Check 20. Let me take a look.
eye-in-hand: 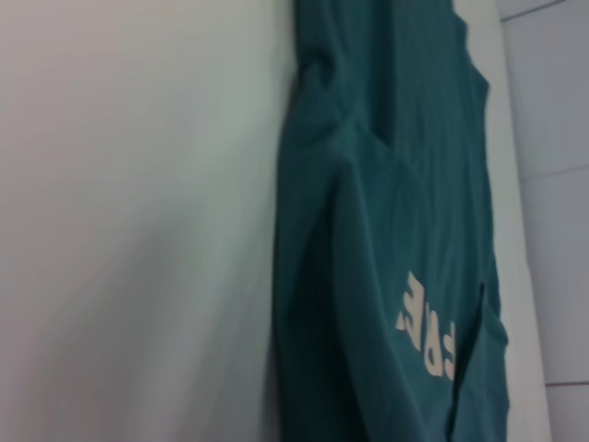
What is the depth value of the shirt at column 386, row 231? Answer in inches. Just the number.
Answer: 12.7
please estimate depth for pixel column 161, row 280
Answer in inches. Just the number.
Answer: 6.9
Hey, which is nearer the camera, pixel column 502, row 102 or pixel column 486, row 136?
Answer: pixel column 486, row 136
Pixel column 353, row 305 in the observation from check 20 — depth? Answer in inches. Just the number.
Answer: 8.9
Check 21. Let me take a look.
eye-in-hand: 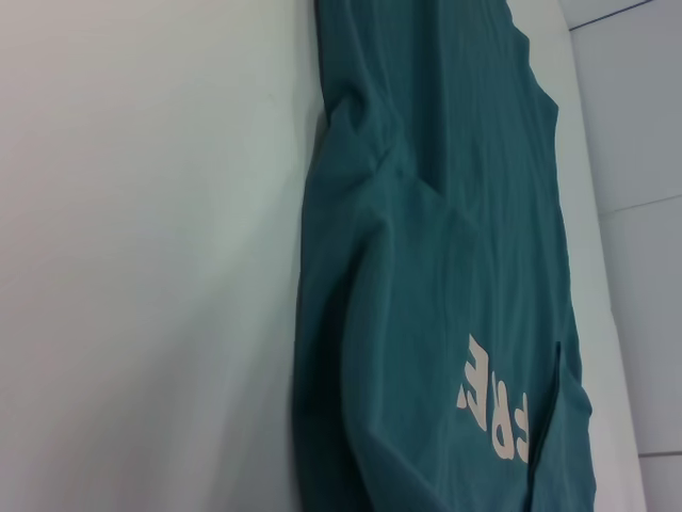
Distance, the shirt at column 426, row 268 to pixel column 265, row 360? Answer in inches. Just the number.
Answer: 5.0
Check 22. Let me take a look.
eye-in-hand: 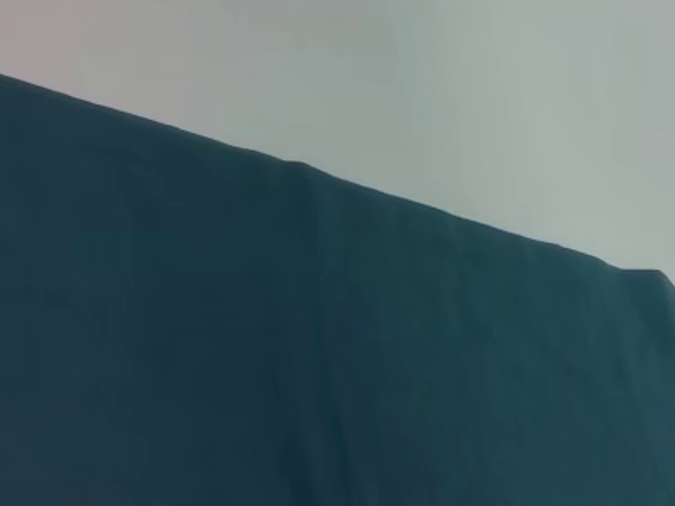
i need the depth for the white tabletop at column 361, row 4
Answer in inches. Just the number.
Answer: 23.0
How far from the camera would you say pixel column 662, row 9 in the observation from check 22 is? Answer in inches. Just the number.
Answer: 35.0
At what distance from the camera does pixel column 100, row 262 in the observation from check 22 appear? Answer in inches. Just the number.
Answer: 14.2
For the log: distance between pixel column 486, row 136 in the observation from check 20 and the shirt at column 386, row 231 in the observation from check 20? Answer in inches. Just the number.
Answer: 19.4
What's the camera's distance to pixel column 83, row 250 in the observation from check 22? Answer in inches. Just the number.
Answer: 14.1
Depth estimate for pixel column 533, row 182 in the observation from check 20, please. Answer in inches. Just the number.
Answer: 41.0
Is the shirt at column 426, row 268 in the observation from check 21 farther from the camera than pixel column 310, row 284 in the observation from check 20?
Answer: Yes.
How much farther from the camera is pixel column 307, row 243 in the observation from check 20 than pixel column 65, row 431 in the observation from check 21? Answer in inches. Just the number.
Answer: 3.9
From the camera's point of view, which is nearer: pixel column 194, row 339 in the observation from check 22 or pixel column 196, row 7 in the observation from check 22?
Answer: pixel column 194, row 339 in the observation from check 22
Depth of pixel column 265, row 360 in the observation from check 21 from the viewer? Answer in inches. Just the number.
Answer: 8.2
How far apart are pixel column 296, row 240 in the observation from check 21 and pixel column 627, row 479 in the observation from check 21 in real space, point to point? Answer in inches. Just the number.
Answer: 26.3
